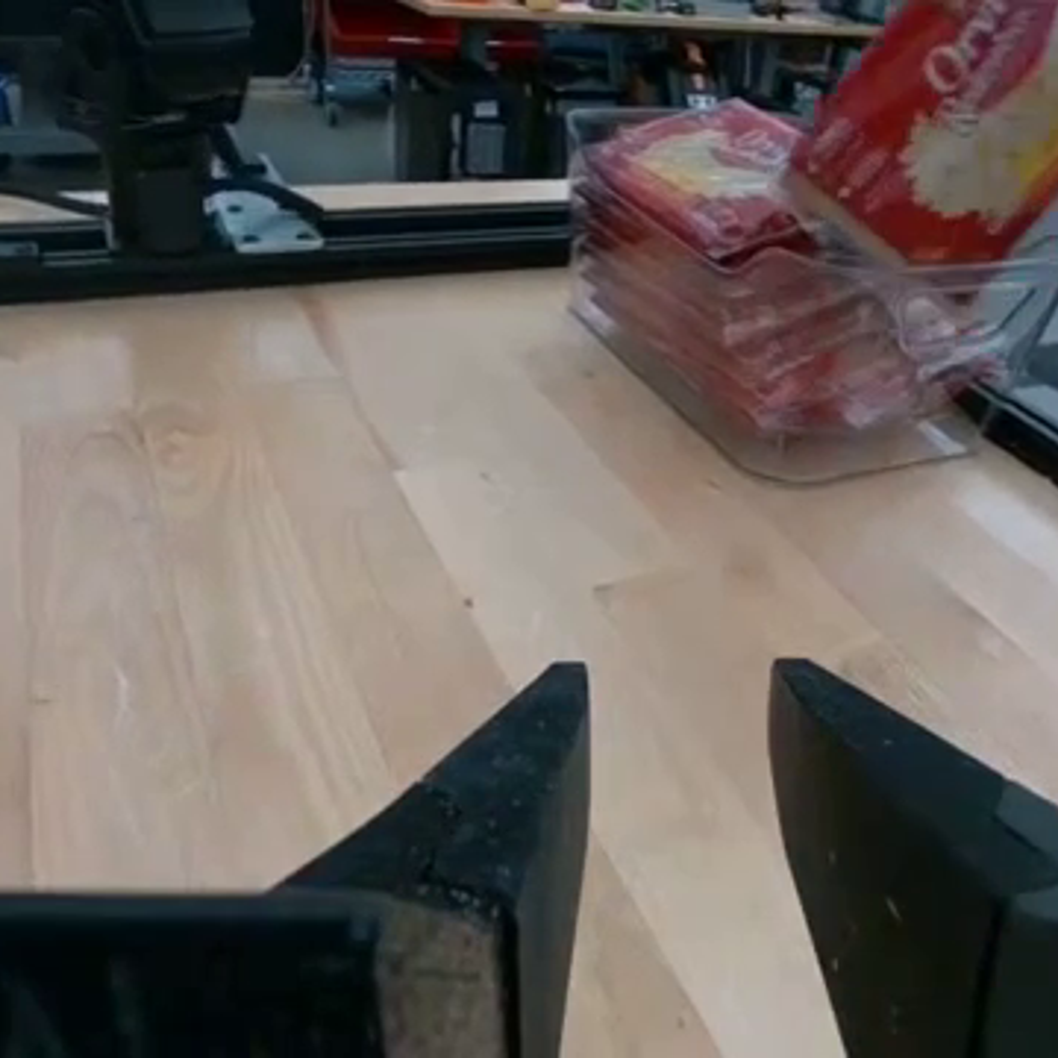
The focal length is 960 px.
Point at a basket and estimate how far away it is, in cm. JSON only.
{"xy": [803, 348], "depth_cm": 41.2}
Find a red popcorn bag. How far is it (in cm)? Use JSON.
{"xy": [980, 104], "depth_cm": 33.6}
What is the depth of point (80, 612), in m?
0.316
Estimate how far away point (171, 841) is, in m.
0.250
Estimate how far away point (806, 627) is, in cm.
35.0
